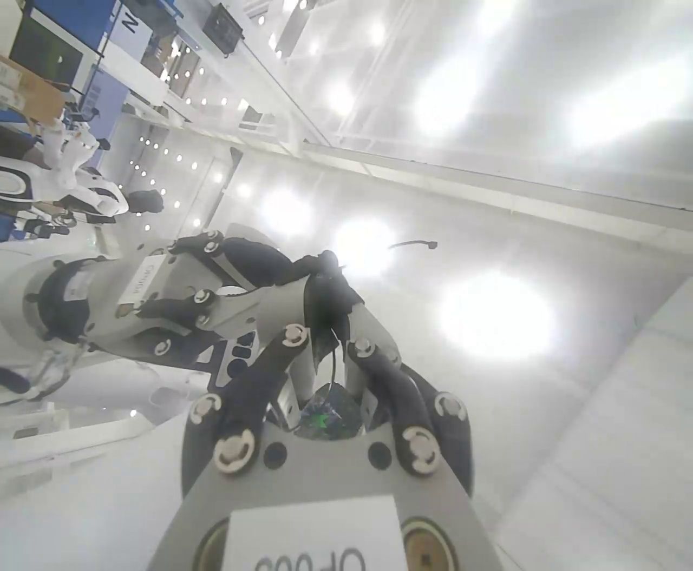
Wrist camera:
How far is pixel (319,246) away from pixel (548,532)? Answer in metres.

That's roughly 2.9 meters.

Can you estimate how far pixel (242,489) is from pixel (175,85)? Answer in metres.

Just about 7.8 meters.

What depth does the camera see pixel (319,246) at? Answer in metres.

Somewhere near 3.1 meters.

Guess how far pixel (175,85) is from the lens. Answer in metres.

Roughly 5.4 meters.

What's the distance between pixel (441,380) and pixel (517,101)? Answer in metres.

Just about 2.5 meters.

